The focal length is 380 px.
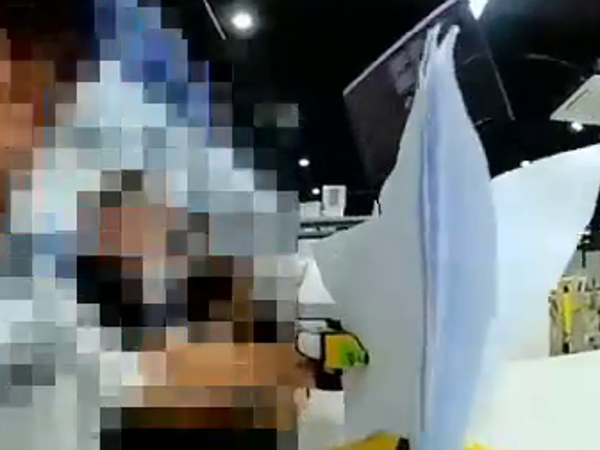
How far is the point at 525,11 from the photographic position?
214.3 centimetres

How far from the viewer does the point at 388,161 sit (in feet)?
3.582

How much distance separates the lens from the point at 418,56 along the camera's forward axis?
0.893 meters

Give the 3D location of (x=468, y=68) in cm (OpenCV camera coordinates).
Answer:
(36.7, -37.8, 76.1)

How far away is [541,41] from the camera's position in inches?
94.77

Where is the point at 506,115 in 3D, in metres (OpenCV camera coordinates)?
(0.430, -0.253, 0.703)

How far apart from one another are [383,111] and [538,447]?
992 millimetres

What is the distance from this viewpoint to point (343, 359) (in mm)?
281

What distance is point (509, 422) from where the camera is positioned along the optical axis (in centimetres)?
32.5

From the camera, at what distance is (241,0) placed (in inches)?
96.81

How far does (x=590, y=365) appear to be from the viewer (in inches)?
18.58

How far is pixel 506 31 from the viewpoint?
7.943 feet

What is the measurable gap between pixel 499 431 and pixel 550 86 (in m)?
3.803

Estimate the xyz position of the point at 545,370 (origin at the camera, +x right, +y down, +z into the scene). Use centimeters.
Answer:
(40.5, 24.7, 50.0)
